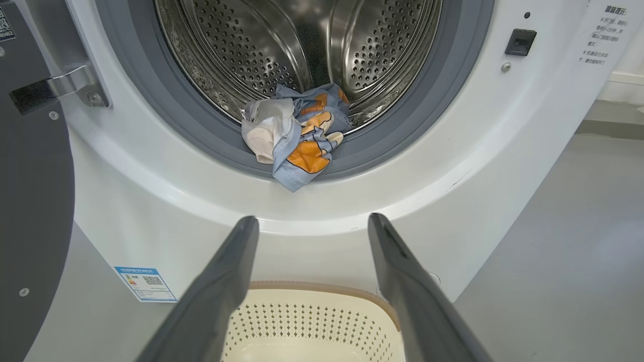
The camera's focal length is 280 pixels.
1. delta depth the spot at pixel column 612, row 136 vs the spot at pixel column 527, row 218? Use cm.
36.0
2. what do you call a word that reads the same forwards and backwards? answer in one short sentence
it's called a palindrome.
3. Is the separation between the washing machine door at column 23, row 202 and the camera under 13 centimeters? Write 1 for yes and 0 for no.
0
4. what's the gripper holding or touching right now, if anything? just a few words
nothing
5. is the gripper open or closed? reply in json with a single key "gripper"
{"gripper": "open"}
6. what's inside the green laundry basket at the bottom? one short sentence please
the basket at the bottom is cream-coloured, not green, and the part in view looks empty.
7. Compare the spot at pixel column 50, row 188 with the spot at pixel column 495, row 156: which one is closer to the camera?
spot at pixel column 50, row 188
